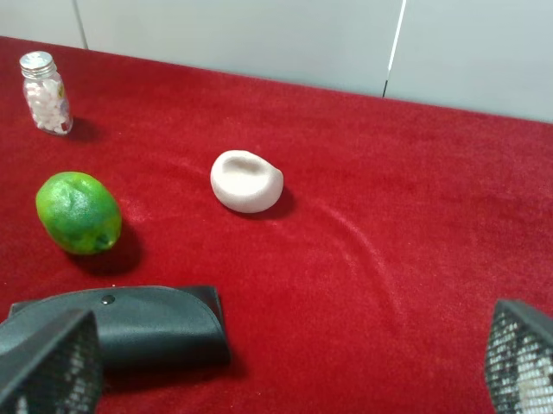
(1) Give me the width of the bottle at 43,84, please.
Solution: About 40 millimeters.
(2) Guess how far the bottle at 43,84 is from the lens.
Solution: The depth is 538 millimeters.
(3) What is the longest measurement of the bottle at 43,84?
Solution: Best guess, 89 millimeters.
